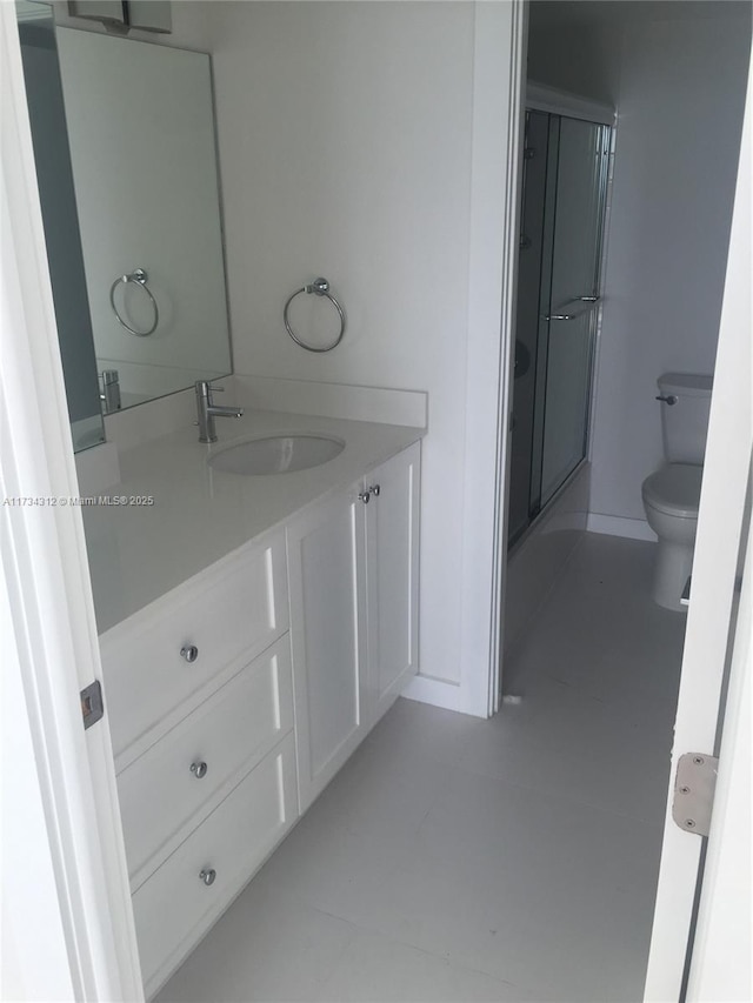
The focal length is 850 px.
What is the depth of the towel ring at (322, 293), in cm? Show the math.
Edge pixels: (297, 288), (331, 351)
Actual size ≈ 19.5 cm
Size in the image = √((331 - 297)² + (351 - 288)²) = 72 px
Distance from the camera = focal length × actual size / size in the image = 850 × 19.5 / 72 = 230.2 cm
